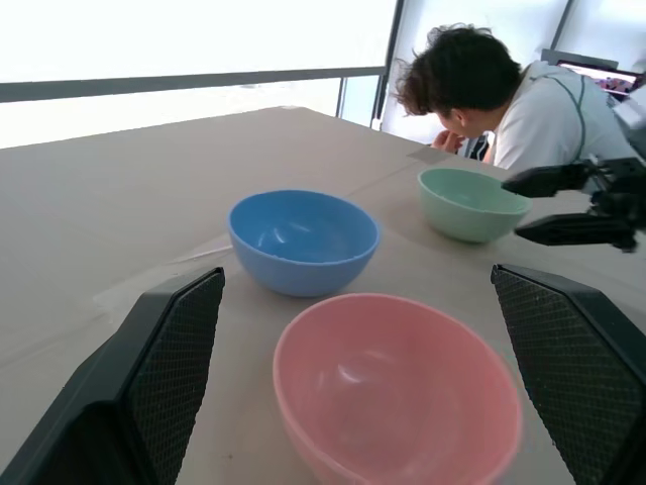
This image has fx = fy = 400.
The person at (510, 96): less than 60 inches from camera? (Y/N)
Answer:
Y
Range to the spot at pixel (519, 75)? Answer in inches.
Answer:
35.7 inches
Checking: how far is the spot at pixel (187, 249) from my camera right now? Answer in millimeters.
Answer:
388 millimeters
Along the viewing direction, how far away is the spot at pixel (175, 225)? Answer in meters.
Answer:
0.422 meters
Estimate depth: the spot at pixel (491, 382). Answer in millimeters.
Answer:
227 millimeters
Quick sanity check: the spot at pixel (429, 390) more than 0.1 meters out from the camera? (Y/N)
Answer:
Y
